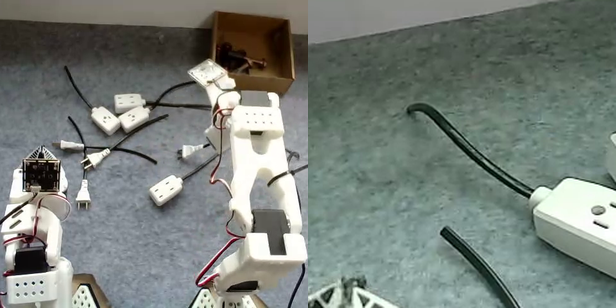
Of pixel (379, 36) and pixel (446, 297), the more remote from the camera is pixel (379, 36).
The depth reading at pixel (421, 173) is 31.0 centimeters.
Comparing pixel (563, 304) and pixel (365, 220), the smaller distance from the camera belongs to pixel (563, 304).
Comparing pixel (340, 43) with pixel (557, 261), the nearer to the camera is pixel (557, 261).
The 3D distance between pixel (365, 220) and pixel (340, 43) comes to 21.3 centimeters.
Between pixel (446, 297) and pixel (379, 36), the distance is 26.8 centimeters.
